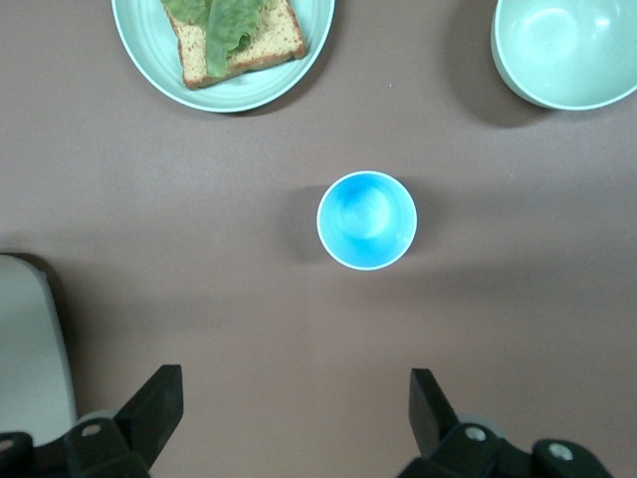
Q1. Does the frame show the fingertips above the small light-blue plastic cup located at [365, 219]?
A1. nope

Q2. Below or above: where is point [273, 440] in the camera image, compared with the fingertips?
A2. below

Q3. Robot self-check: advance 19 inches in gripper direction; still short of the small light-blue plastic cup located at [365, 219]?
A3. nope

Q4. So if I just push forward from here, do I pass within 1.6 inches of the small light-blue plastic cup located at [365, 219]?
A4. nope

